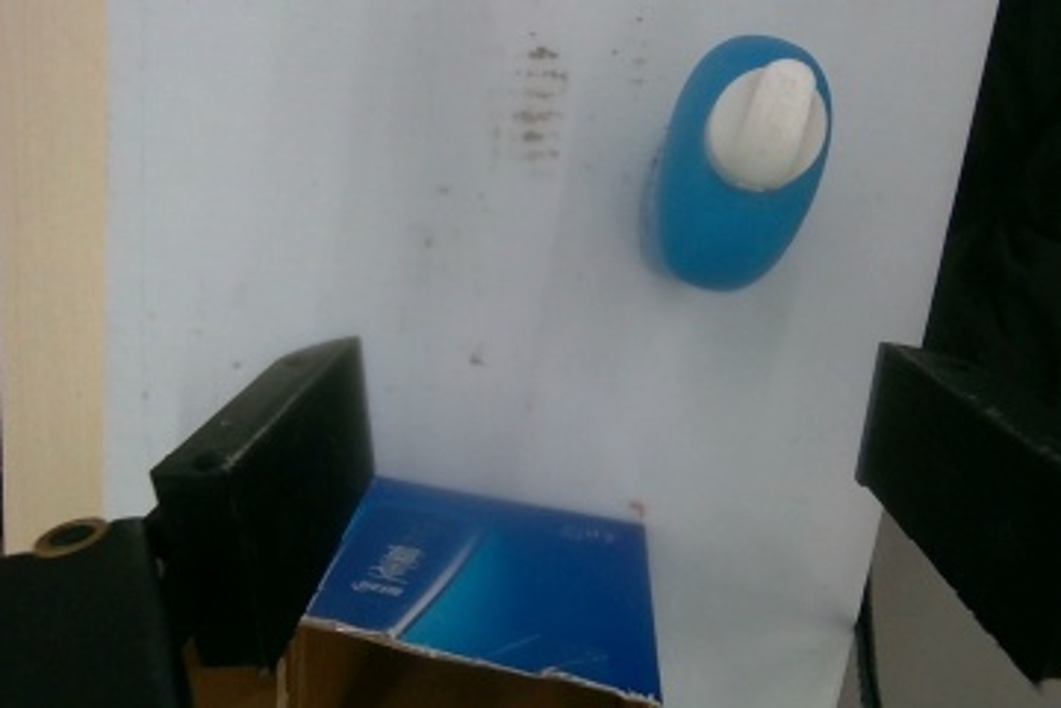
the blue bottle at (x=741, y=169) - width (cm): 4.9
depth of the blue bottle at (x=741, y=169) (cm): 18.3
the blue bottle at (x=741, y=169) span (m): 0.080
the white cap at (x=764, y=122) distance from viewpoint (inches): 6.8
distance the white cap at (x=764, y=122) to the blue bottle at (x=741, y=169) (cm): 1.5
